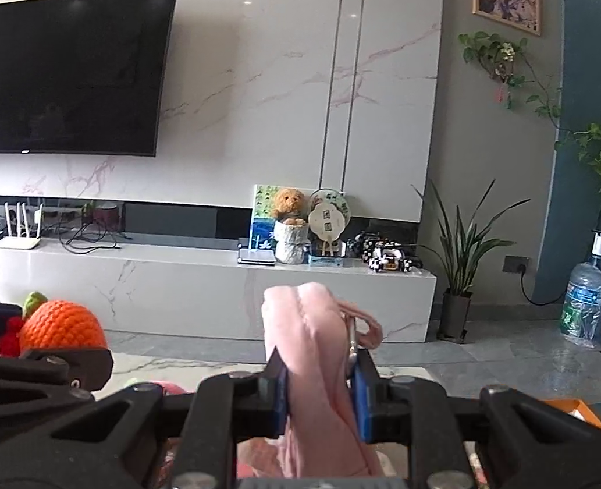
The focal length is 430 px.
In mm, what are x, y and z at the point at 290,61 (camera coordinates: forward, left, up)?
(1749, 51, 776)

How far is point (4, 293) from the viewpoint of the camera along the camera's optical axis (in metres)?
1.522

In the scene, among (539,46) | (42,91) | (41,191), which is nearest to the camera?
(42,91)

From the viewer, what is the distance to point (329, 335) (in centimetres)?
11.7

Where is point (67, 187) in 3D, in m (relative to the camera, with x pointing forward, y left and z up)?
(1.727, 1.032, 0.256)

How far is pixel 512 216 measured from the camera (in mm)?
2063

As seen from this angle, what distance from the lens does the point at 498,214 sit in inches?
79.89

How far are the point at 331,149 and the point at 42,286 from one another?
134.6 cm

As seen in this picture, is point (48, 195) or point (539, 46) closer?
point (48, 195)

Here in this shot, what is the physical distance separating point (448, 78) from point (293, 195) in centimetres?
94.0

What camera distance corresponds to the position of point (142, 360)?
643 mm

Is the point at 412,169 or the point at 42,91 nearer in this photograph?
the point at 42,91

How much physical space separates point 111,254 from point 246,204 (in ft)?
1.989

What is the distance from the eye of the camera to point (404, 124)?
1868 millimetres

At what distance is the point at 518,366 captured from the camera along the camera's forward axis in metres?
1.618

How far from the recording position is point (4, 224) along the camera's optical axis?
5.477 ft

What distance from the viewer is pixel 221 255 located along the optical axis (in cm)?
178.3

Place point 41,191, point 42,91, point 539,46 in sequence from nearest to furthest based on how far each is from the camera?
1. point 42,91
2. point 41,191
3. point 539,46

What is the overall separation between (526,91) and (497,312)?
1.180 m

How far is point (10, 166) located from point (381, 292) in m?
1.755

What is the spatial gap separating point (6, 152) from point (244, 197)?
1.094 m

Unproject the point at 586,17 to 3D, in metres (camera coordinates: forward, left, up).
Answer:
(1.872, -1.636, 1.340)

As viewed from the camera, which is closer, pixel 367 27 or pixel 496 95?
pixel 367 27
